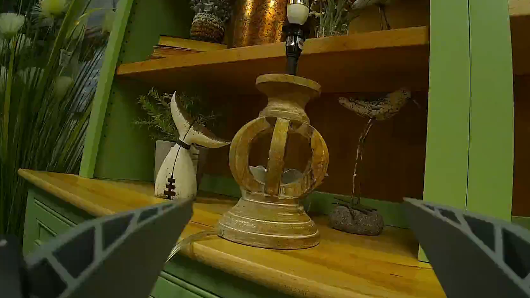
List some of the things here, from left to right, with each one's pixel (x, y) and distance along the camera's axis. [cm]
1. green air plant: [156, 106]; 79.0 cm
2. white whale tail figurine: [176, 179]; 64.5 cm
3. wooden lamp base: [269, 213]; 38.2 cm
4. bird figurine: [353, 218]; 51.8 cm

